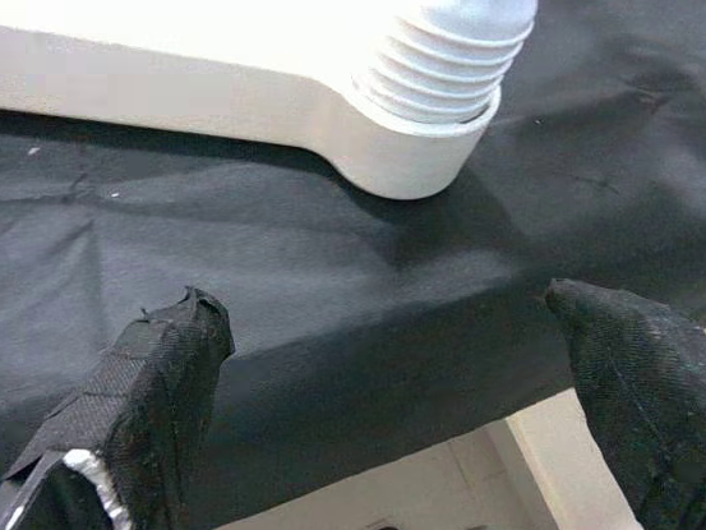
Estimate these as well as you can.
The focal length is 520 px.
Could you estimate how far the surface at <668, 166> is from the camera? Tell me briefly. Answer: In camera coordinates, the surface at <668, 166> has a depth of 10.3 in.
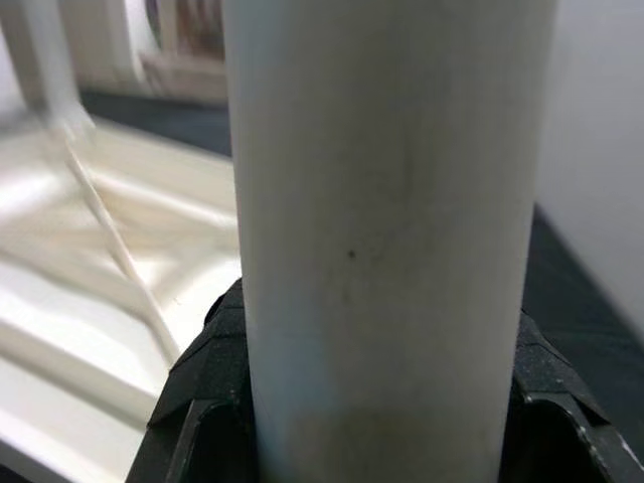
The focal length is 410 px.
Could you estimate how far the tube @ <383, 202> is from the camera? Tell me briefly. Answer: In camera coordinates, the tube @ <383, 202> has a depth of 2.0 in.
